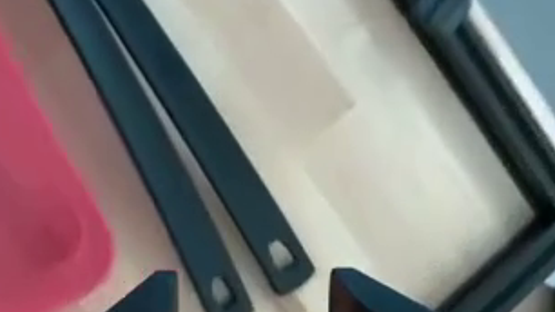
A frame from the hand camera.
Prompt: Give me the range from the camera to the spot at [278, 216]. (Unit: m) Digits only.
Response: 0.296

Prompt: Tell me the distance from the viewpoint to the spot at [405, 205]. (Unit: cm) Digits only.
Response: 32.7

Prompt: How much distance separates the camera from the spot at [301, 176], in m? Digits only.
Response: 0.310

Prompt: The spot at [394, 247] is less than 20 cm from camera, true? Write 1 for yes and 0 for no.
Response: 0

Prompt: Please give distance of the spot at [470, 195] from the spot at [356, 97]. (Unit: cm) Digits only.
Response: 8.5

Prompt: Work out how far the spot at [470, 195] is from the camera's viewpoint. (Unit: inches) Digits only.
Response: 13.4

